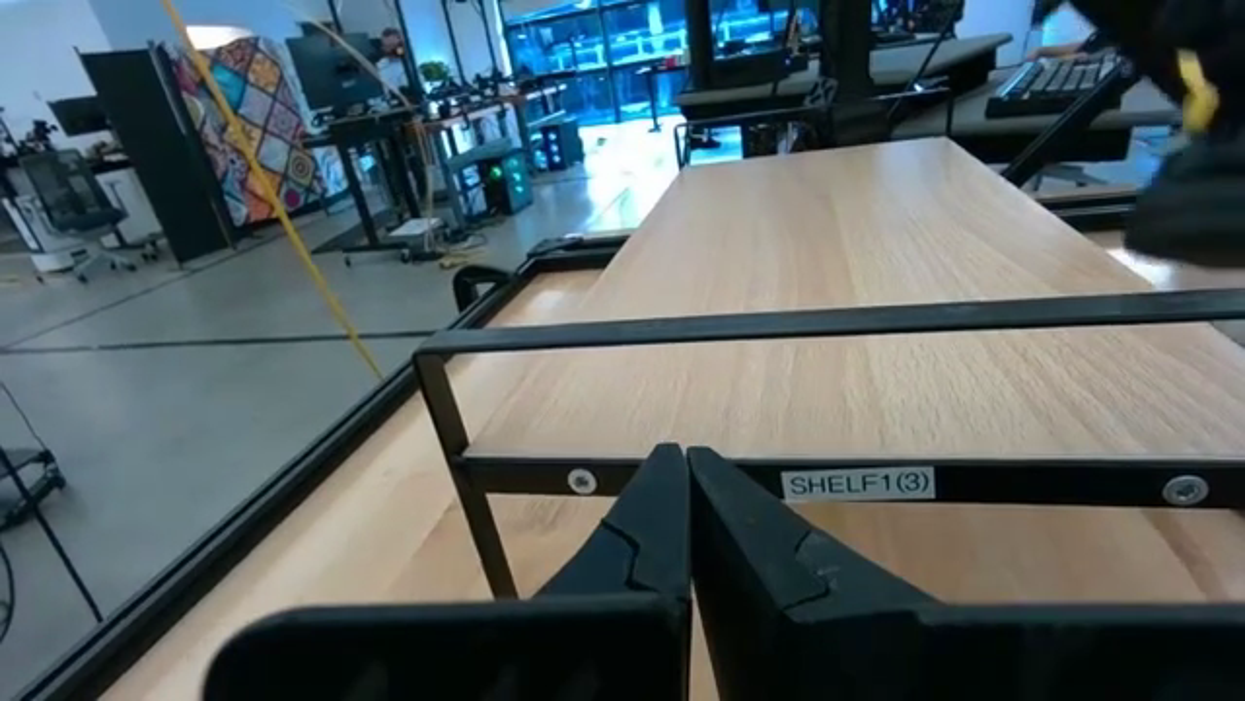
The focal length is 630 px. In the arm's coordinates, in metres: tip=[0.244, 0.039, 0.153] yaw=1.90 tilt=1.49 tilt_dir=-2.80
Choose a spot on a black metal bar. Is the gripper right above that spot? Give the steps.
Black metal bar: pixel (430, 363)
Spot straight below the gripper: (700, 580)
Offset right in the picture ≈ -0.059 m
Offset up in the picture ≈ 0.052 m
Picture right, in the arm's axes = (cos(yaw), sin(yaw)) = (cos(1.90), sin(1.90)) = (-0.323, 0.946)
Picture up, in the arm's axes = (-sin(yaw), cos(yaw)) = (-0.946, -0.323)
Move = offset right × picture right + offset up × picture up = -0.059 × (-0.323, 0.946) + 0.052 × (-0.946, -0.323) = (-0.030, -0.073) m
Target = tip + move = (0.244, 0.039) + (-0.030, -0.073) = (0.214, -0.034) m
Length of the move = √((-0.030)² + (-0.073)²) = 0.079 m
Lined up (within 0.02 m)? 0.079 ≥ 0.02, so no
